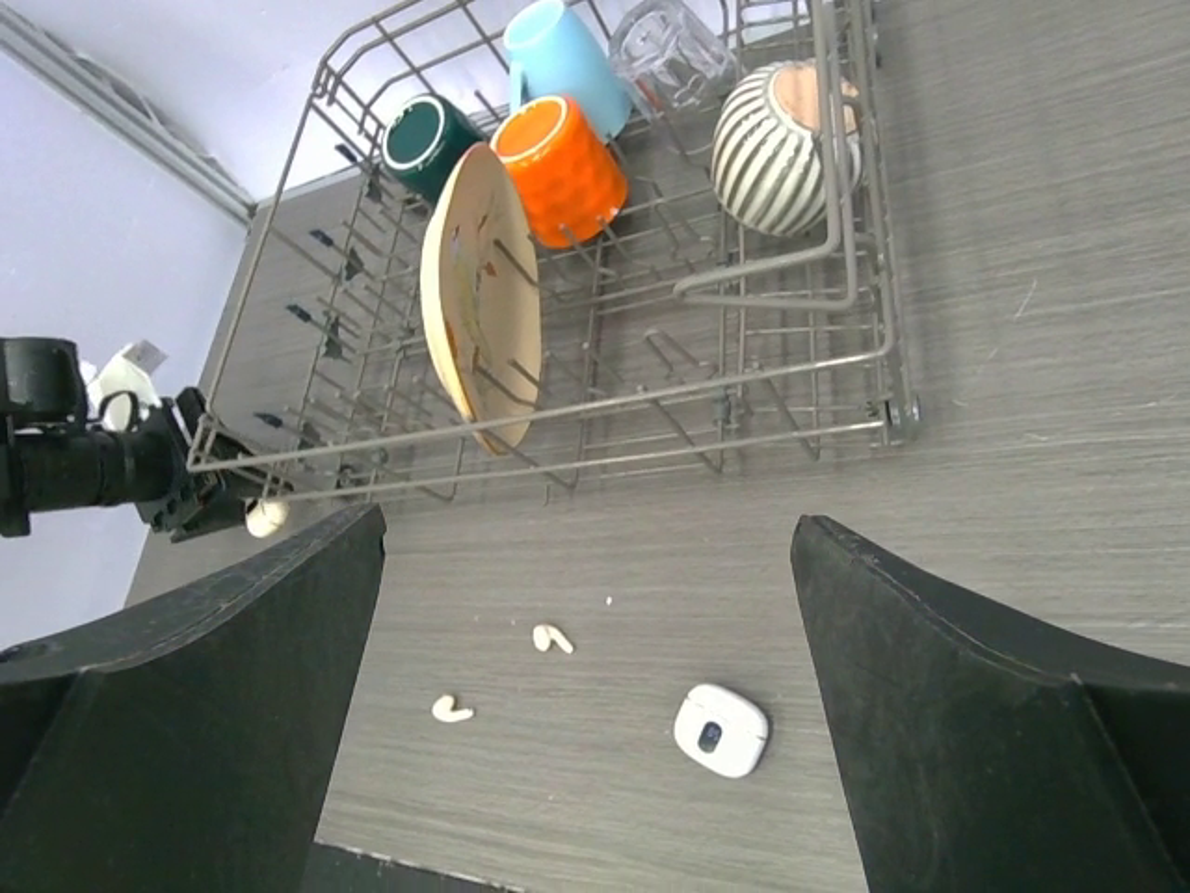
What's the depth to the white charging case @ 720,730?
42.4 cm.
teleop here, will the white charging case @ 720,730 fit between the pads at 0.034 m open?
No.
